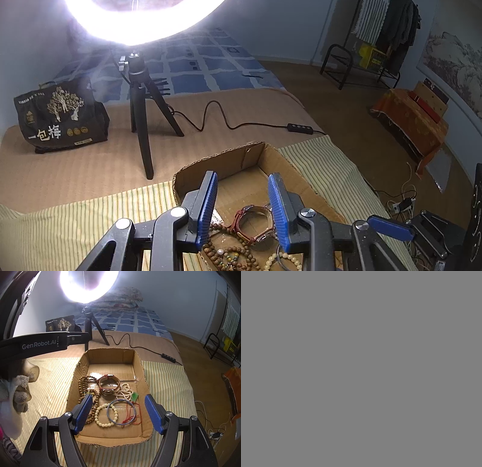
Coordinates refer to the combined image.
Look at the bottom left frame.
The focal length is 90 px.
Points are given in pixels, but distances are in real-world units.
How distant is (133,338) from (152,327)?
29.1 cm

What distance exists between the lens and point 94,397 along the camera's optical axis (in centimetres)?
24.1

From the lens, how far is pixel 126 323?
2.114ft

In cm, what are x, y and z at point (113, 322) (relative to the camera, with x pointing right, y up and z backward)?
(-4.1, 37.4, -64.8)

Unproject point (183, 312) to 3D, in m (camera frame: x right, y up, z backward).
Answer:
(1.086, 0.989, -1.022)

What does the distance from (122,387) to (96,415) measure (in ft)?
0.341

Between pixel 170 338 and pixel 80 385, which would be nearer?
pixel 80 385

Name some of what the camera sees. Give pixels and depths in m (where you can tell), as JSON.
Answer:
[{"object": "wooden bead strand", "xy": [84, 387]}, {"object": "green pendant", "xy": [135, 397], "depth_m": 0.239}, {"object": "watch", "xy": [109, 385], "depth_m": 0.265}, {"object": "blue bangle", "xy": [121, 412]}, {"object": "cardboard tray", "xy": [139, 367], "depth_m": 0.253}, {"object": "pearl strand", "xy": [125, 391]}]

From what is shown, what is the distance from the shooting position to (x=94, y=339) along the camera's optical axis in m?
0.449

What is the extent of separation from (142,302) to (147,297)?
4.85 inches

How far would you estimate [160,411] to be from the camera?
0.077 m

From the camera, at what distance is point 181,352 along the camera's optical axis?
974 millimetres

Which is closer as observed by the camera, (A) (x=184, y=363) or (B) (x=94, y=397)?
(B) (x=94, y=397)

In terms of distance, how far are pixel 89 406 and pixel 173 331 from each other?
1789mm

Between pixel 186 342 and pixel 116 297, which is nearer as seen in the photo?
pixel 116 297

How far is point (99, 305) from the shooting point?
864 mm

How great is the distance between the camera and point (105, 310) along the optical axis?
2.994ft

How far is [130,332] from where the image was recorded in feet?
1.634
